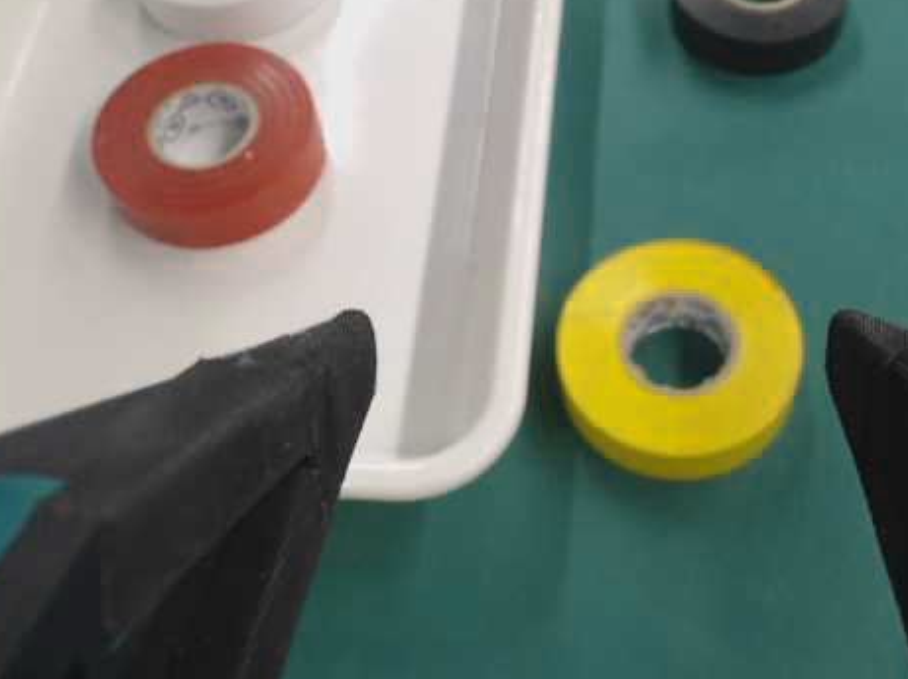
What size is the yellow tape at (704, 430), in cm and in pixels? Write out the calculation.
Physical size: about 7.3 cm
Edges: (558, 360), (802, 360)
Size in the image = 802 - 558 = 244 px
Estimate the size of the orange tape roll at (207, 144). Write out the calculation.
Physical size: about 7.2 cm
Edges: (113, 193), (310, 95)
Size in the image = sqrt((310 - 113)^2 + (193 - 95)^2) = 220 px
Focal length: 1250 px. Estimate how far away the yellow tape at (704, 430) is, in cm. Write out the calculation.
Distance from the camera = focal length * physical size / size in the image = 1250 * 7.3 / 244 = 37.4 cm
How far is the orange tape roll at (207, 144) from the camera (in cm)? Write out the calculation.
Distance from the camera = focal length * physical size / size in the image = 1250 * 7.2 / 220 = 40.9 cm
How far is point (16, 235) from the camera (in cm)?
42.4
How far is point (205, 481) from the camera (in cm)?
10.9
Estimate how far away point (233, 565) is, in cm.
13.3
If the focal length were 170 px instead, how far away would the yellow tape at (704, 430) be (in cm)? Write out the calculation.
Distance from the camera = focal length * physical size / size in the image = 170 * 7.3 / 244 = 5.1 cm
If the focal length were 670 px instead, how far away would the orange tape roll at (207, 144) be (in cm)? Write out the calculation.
Distance from the camera = focal length * physical size / size in the image = 670 * 7.2 / 220 = 21.9 cm
